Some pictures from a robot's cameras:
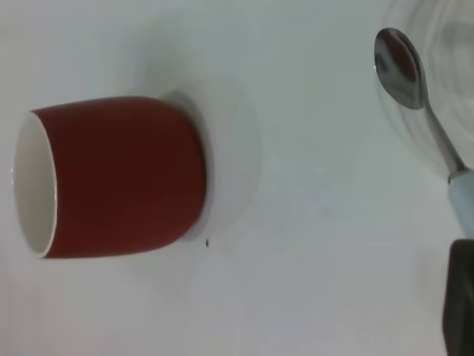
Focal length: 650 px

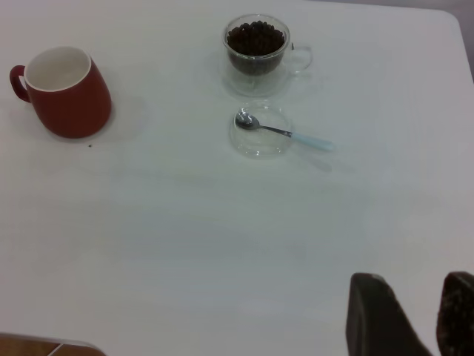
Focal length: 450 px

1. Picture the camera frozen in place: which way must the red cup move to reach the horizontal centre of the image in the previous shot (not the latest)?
right
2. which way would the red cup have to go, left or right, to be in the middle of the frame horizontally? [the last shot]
right
